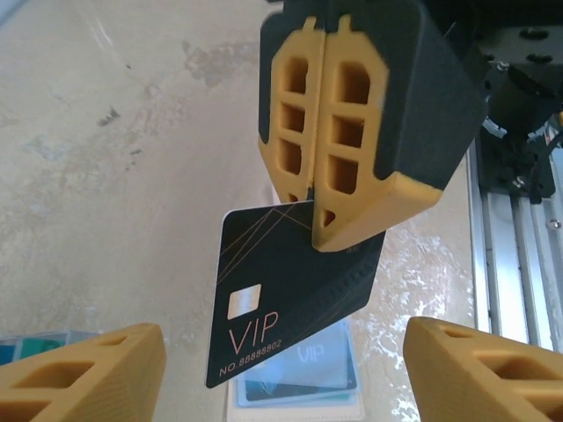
Question for the scene: gripper goes 500 mm ahead in its facing direction — is the metal rail at [519, 255] still beyond it? (yes/no)
Answer: No.
What's the depth of the black VIP credit card at [290, 291] in this frame? Tell me briefly.
Answer: Roughly 110 mm from the viewpoint.
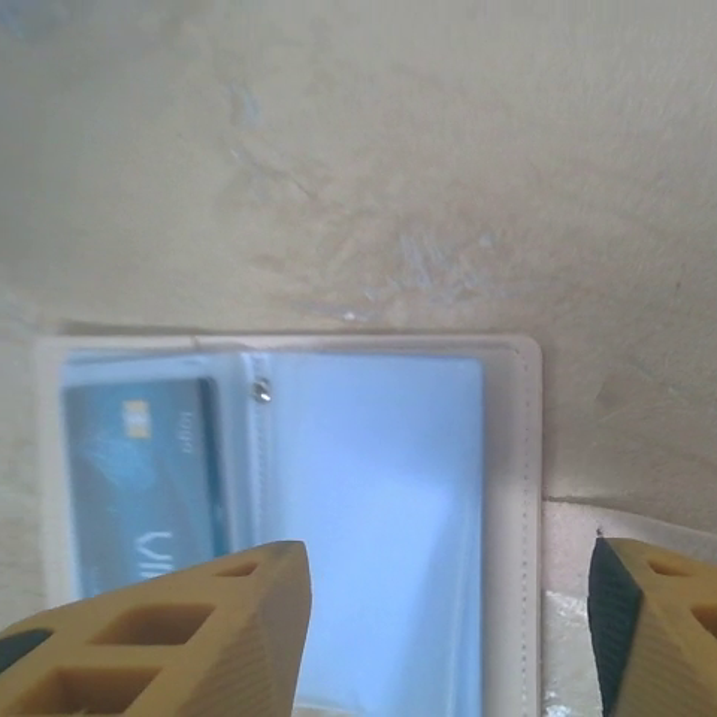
Question for the scene: gripper goes 40 mm ahead in its facing direction — is the pocketed card at [139, 462] still beyond it? (yes/no)
Answer: Yes.
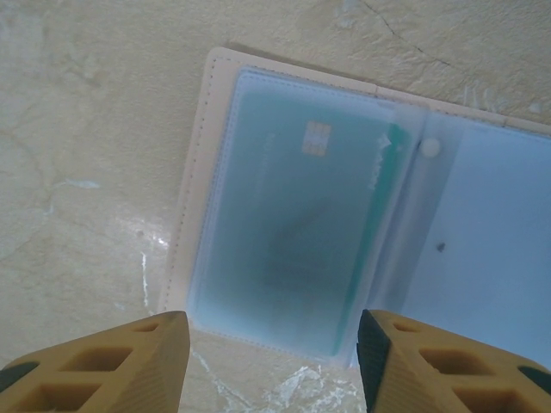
Question for the scene: gripper goes 50 mm ahead in its facing direction — is the card holder at [491, 241] still beyond it? (yes/no)
Answer: No.
